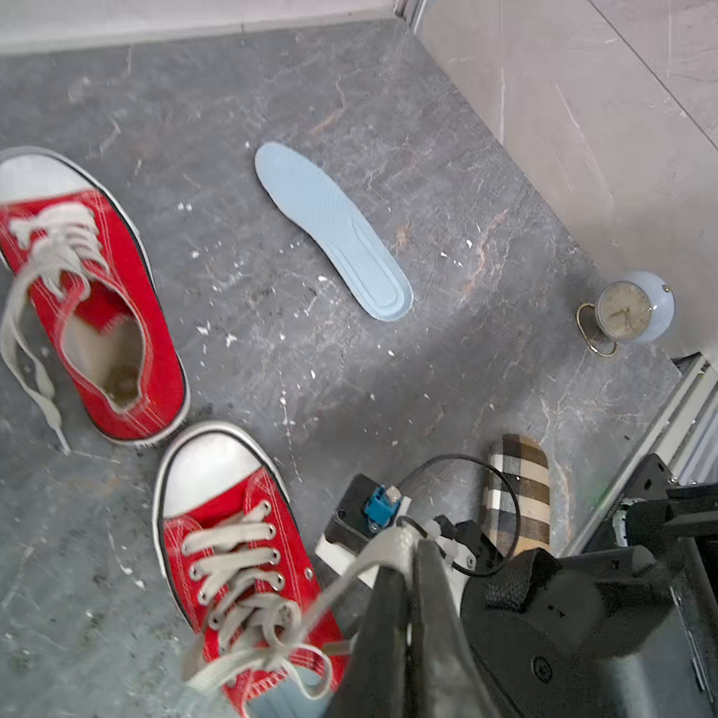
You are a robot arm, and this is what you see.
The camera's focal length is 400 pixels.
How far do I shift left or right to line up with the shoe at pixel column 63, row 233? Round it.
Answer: Left by 26 centimeters.
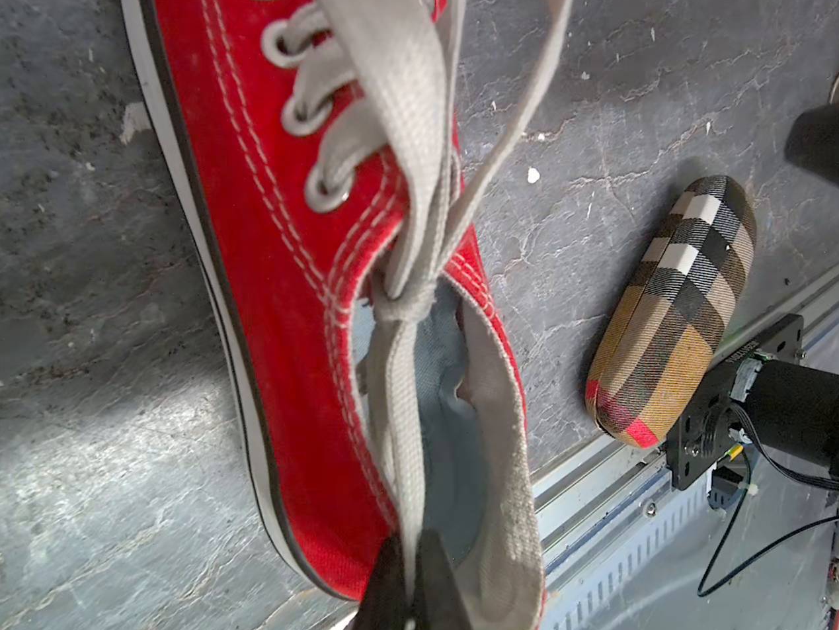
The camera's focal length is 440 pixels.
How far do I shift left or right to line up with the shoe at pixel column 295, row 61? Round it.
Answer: Left by 2 centimeters.
